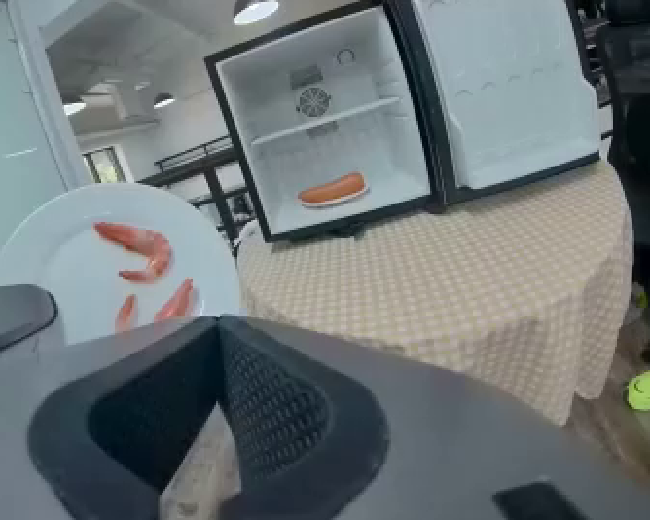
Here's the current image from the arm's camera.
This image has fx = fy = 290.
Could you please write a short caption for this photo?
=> A gripper's view of a small open fridge on a checked tablecloth, with a plate of shrimp nearby.
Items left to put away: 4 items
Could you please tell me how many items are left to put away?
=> There are 4 items left to put away.
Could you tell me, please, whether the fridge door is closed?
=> No, the fridge door is open.
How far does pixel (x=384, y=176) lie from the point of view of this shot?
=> 812 mm or so.
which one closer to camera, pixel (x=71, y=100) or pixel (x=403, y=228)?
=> That's pixel (x=403, y=228).
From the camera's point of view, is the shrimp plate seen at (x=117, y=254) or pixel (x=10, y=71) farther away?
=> Pixel (x=10, y=71) is farther.
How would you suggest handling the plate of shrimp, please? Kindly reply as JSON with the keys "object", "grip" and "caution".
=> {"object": "plate of shrimp", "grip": "hold the rim firmly but gently", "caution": "keep it level so the shrimp do not slide off"}
